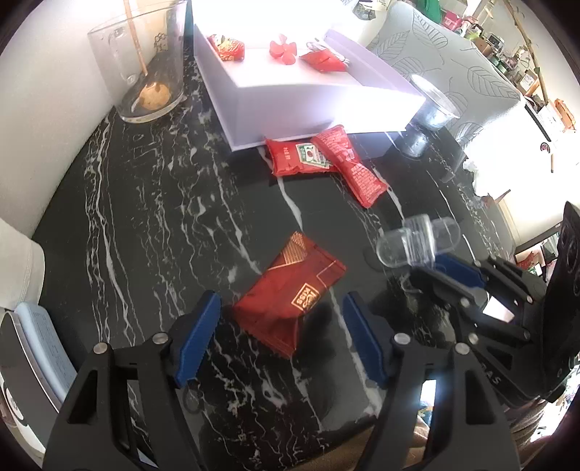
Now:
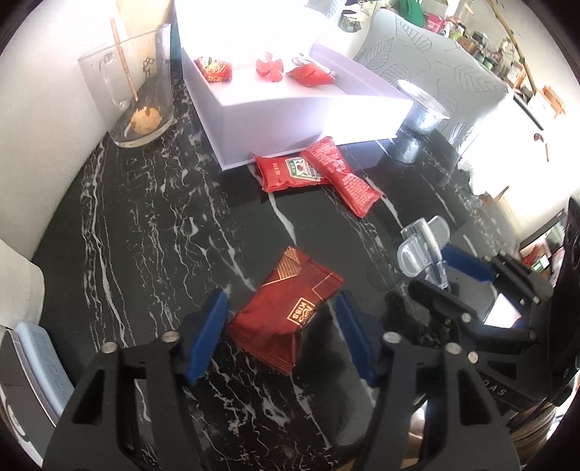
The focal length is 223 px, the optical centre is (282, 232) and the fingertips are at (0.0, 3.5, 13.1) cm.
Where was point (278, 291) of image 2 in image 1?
[284, 276]
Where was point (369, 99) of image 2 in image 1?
[381, 91]
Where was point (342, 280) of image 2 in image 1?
[345, 269]
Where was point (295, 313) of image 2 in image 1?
[299, 299]
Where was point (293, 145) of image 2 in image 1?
[304, 130]
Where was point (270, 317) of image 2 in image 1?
[275, 301]
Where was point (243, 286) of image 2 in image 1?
[248, 269]
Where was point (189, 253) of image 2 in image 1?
[196, 233]
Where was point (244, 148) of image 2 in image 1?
[255, 130]
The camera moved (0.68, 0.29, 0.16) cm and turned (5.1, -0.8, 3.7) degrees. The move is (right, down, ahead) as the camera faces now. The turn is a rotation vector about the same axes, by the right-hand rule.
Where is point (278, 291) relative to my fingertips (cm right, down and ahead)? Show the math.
Same point in image 1: (284, 276)
Lens distortion: small
Without the rotation = (284, 276) rotated by (-5.1, 0.8, -3.7) degrees = (291, 297)
Disparity in x = 291 - 278 = 13 px
Pixels from centre = 291 - 282 = 9 px
Depth = (focal length * move right - pixels from centre * move ahead) / disparity = (223 * 0.68 - 9 * 0.16) / 13 = (151.64 - 1.44) / 13 = 150.2 / 13 = 11.6 cm
Right of the camera = (x - centre x) * depth / focal length = (278 - 282) * 11.6 / 223 = -0.2 cm
Down from the camera = (y - centre y) * depth / focal length = (291 - 232) * 11.6 / 223 = 3.1 cm
Offset = (right, down, depth) - fingertips = (-0.2, 3.1, 11.6) - (0.0, 3.5, 13.1) = (-0.2, -0.4, -1.5) cm
Between the fingers? yes
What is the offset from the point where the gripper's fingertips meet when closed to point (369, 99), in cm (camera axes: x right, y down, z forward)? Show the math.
Same point in image 1: (381, 91)
Lens distortion: too large to triangulate
Estimated depth ≈ 16.8 cm
Right of the camera ≈ 8.0 cm
Down from the camera ≈ -12.4 cm
Offset = (right, down, depth) - fingertips = (8.0, -12.4, 16.8) - (0.0, 3.5, 13.1) = (8.0, -15.9, 3.7) cm
Between the fingers? no
